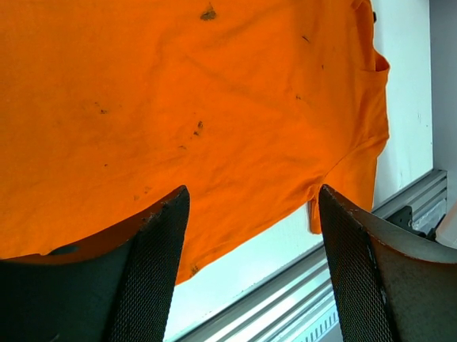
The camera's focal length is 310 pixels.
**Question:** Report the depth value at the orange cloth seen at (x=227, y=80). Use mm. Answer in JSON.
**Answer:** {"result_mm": 334}

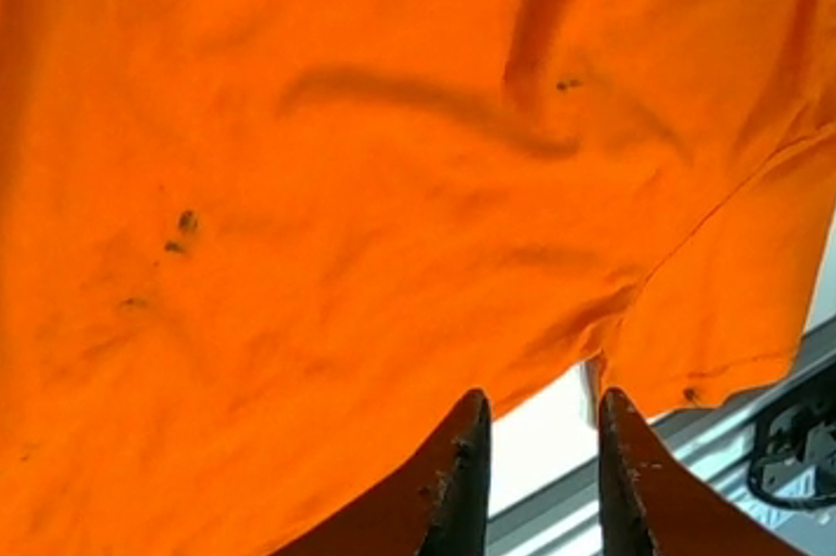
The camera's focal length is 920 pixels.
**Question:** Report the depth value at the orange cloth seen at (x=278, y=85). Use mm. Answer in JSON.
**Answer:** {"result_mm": 273}

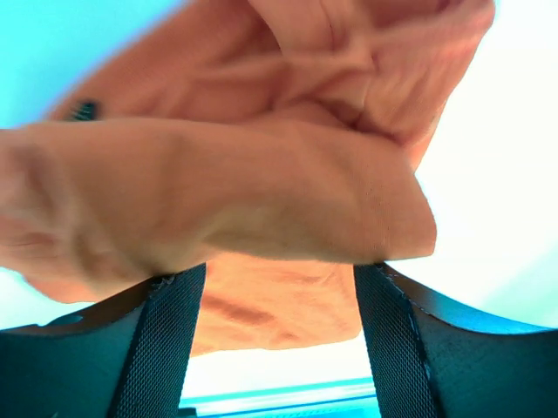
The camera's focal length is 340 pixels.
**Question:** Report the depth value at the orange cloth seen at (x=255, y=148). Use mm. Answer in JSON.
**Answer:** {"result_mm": 110}

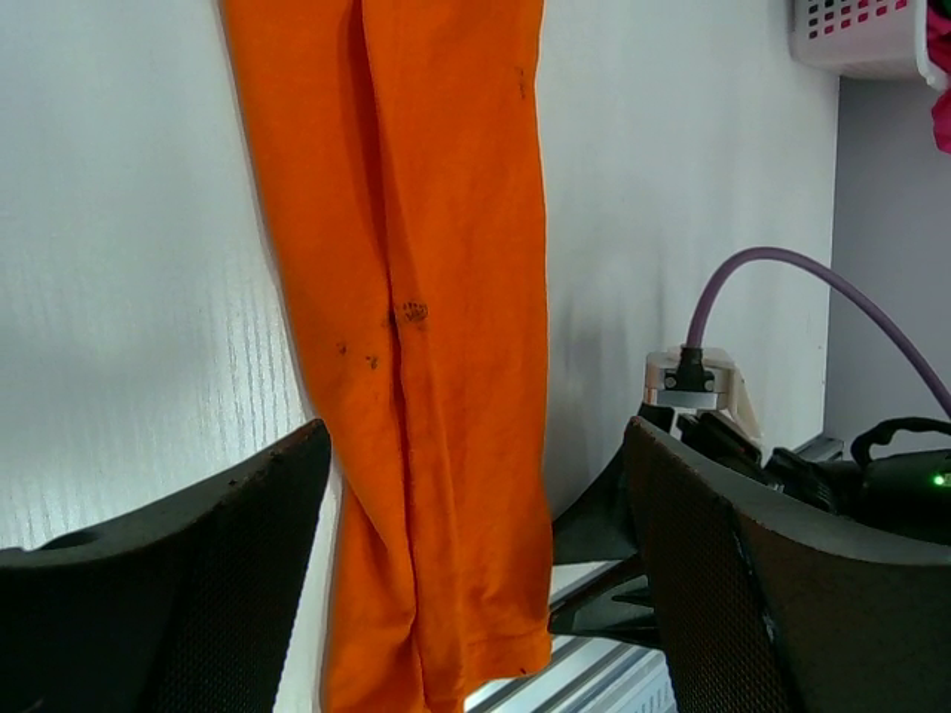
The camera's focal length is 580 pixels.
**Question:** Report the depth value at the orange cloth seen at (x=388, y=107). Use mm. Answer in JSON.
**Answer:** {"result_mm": 229}

